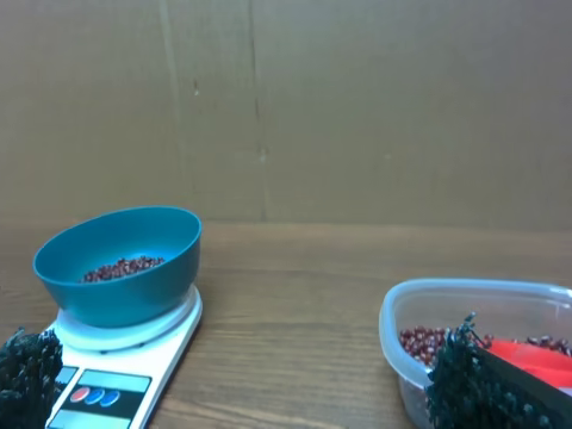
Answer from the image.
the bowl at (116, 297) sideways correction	11.6 cm left
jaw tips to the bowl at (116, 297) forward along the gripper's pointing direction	19.8 cm
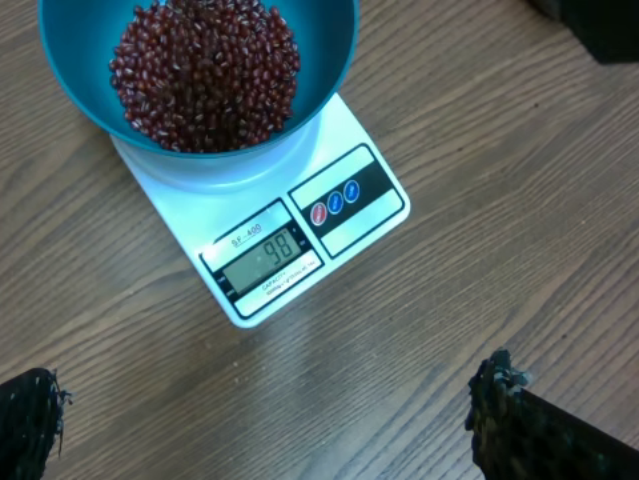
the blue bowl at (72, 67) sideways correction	10.7 cm left
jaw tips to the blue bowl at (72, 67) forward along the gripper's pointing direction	17.9 cm
